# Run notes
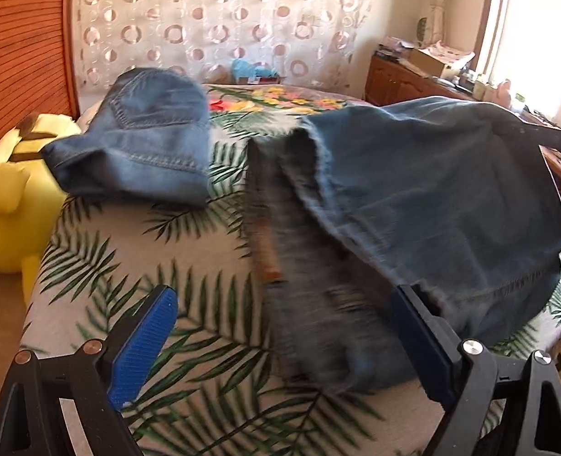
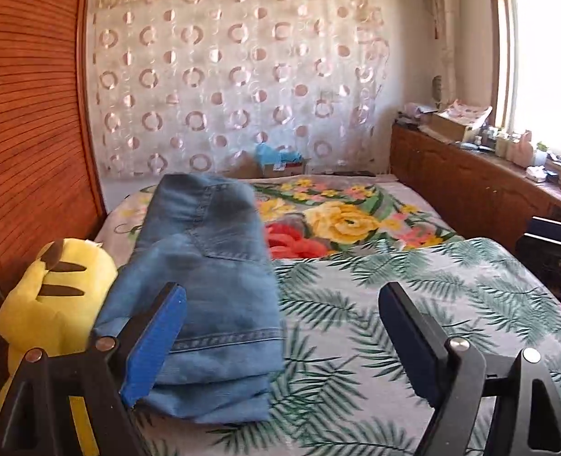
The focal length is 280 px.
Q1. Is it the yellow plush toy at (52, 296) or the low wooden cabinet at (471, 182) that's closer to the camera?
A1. The yellow plush toy

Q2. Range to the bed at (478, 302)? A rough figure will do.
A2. 35 cm

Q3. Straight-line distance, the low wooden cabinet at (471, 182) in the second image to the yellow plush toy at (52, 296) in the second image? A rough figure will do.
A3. 191 cm

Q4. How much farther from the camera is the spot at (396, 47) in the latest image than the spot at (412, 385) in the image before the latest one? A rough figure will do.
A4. 163 cm

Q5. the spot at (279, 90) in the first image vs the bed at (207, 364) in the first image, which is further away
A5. The spot at (279, 90) in the first image

